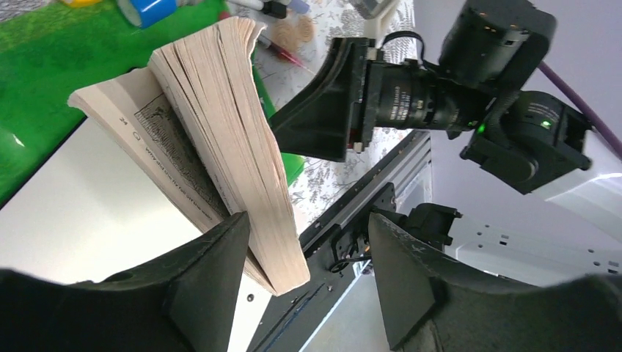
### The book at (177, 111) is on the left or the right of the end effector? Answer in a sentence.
It's left for the book at (177, 111).

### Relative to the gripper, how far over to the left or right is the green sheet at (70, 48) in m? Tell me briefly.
Best guess: 0.164 meters to the left.

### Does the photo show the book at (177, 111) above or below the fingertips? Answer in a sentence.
The book at (177, 111) appears above the fingertips in the photo.

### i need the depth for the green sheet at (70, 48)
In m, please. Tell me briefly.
About 0.213 meters from the camera.

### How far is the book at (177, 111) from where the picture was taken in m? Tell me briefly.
Maybe 0.136 meters.

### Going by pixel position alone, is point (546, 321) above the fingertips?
No.

